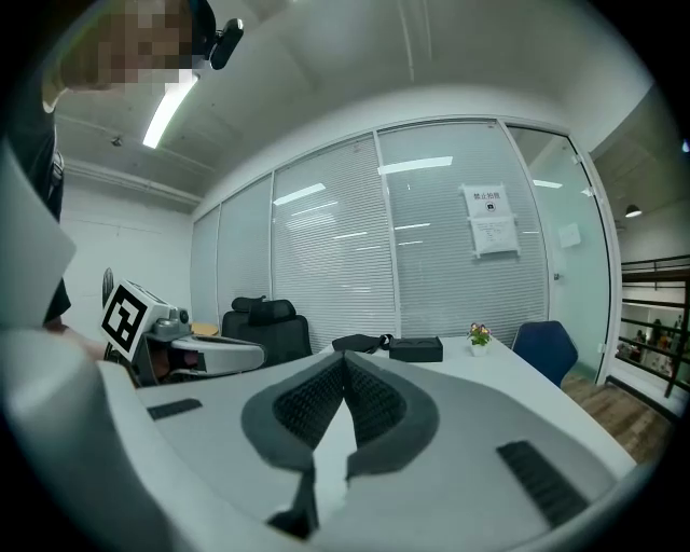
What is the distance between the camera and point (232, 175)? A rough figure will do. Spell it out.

One hundred seventy-nine centimetres

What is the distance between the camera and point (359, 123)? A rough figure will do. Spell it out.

One hundred thirteen centimetres

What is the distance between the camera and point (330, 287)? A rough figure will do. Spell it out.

One hundred eighteen centimetres

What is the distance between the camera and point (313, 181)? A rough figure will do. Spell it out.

One hundred twenty-eight centimetres

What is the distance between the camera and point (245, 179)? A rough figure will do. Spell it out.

One hundred sixty-five centimetres

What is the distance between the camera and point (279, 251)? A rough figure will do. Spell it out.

One hundred thirty-seven centimetres

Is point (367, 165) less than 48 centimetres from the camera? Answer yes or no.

No

